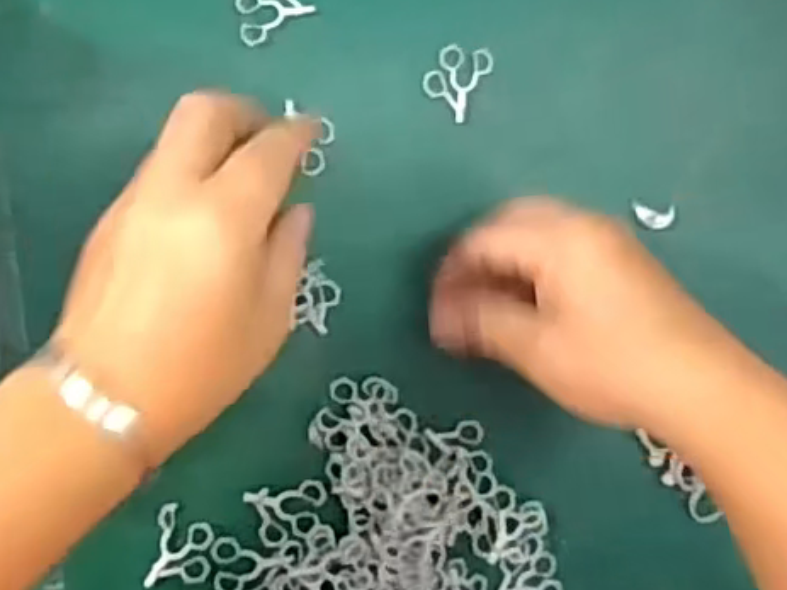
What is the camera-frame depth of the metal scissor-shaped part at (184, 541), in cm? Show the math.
Edges: (174, 503), (174, 581)
Actual span across the view ≈ 3.4 cm
Span in pixels = 581 - 503 = 78 px
Focal length ≈ 980 px
Depth = focal length · actual span / span in pixels = 980 · 3.4 / 78 = 42.7 cm
